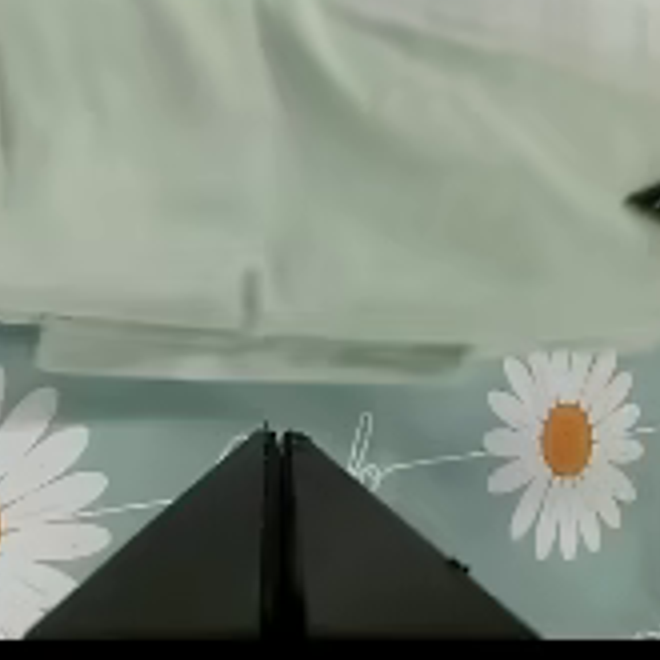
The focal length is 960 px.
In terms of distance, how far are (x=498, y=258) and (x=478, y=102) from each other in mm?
79

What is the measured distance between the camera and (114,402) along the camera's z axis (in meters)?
0.364

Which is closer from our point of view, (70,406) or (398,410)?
(70,406)

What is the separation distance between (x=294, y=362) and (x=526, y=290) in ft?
0.485

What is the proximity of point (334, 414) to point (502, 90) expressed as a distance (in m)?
0.195

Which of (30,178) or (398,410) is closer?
(30,178)

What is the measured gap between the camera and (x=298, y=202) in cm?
41.7

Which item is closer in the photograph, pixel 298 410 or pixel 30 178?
pixel 30 178

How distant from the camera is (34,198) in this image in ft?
1.145

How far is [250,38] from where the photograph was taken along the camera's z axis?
405mm

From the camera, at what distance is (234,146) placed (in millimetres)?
399

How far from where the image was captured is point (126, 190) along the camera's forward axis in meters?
0.370

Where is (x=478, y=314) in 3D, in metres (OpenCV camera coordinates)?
(0.073, -0.008, 0.477)

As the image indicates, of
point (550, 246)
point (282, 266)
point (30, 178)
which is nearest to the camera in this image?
point (30, 178)

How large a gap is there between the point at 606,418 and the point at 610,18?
0.738ft

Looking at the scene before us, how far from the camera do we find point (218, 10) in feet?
1.301

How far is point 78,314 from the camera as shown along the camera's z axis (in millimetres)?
357

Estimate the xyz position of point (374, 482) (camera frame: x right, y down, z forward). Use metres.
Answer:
(0.020, 0.069, 0.435)

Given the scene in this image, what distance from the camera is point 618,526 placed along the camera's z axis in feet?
1.747

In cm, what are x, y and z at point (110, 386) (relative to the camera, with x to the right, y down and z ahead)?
(-8.4, 2.1, 36.3)

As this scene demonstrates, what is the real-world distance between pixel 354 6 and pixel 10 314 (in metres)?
0.213

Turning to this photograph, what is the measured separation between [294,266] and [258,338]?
0.036m

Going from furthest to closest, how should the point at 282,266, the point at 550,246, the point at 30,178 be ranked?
the point at 550,246, the point at 282,266, the point at 30,178
